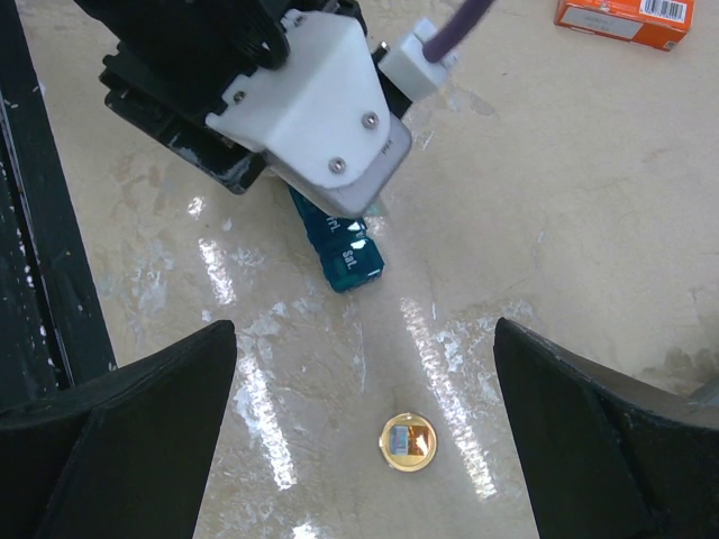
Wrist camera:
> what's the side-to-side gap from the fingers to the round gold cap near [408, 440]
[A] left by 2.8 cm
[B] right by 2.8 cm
B
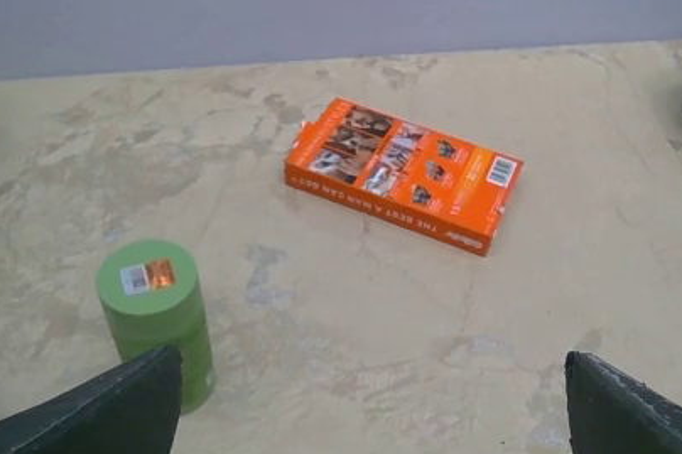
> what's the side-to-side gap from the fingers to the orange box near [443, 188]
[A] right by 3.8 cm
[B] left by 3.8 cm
A
